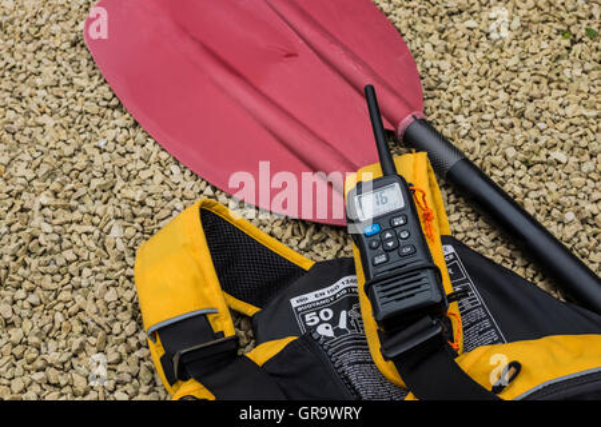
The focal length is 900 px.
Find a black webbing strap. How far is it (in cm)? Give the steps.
Location: (213, 362)
Edges: (158, 331), (283, 398)
Size in the image = √((283 − 158)² + (398 − 331)²) = 142 px
Physical size ≈ 12.9 cm
Distance from the camera = focal length × physical size / size in the image = 900 × 12.9 / 142 = 81.8 cm
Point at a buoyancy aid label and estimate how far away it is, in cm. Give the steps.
Location: (343, 338)
Edges: (317, 290), (381, 399)
Size in the image = √((381 − 317)² + (399 − 290)²) = 126 px
Physical size ≈ 12.0 cm
Distance from the camera = focal length × physical size / size in the image = 900 × 12.0 / 126 = 85.7 cm
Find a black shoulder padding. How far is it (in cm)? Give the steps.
Location: (246, 263)
Edges: (201, 220), (279, 290)
Size in the image = √((279 − 201)² + (290 − 220)²) = 105 px
Physical size ≈ 10.5 cm
Distance from the camera = focal length × physical size / size in the image = 900 × 10.5 / 105 = 90.0 cm
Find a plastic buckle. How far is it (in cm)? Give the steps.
Location: (206, 354)
Edges: (174, 366), (237, 343)
Size in the image = √((237 − 174)² + (366 − 343)²) = 67 px
Physical size ≈ 6.1 cm
Distance from the camera = focal length × physical size / size in the image = 900 × 6.1 / 67 = 81.9 cm
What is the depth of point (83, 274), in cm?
94.9
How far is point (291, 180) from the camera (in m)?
0.977
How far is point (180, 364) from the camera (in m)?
0.816
